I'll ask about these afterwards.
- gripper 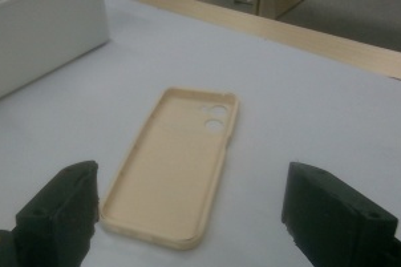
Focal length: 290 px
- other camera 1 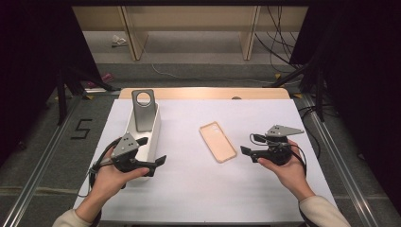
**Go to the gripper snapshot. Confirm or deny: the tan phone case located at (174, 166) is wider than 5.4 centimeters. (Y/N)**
Y

